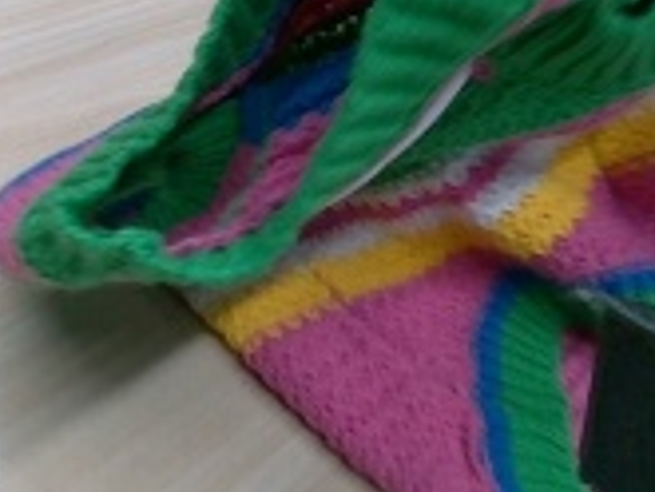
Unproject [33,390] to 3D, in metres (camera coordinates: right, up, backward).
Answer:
(-0.063, -0.031, -0.176)

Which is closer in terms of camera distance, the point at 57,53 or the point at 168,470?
the point at 168,470

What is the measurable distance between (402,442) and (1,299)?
96mm

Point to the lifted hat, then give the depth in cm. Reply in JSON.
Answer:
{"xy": [486, 220], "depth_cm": 22.4}

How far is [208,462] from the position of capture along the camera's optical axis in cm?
17.6

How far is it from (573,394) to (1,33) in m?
0.202

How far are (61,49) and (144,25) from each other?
0.036 meters

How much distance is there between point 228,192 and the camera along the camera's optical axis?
7.44 inches

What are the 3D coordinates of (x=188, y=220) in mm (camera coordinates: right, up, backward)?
(-31, 6, -190)

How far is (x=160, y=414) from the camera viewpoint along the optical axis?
0.181m

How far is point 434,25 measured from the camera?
0.390 ft

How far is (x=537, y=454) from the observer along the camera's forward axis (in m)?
0.196

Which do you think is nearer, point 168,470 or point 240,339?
point 168,470

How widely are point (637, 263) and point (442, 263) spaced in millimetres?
53

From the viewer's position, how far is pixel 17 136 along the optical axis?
9.27 inches

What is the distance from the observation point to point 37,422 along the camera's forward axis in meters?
0.170

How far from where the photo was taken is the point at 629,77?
0.160 meters

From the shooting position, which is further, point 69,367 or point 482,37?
point 69,367
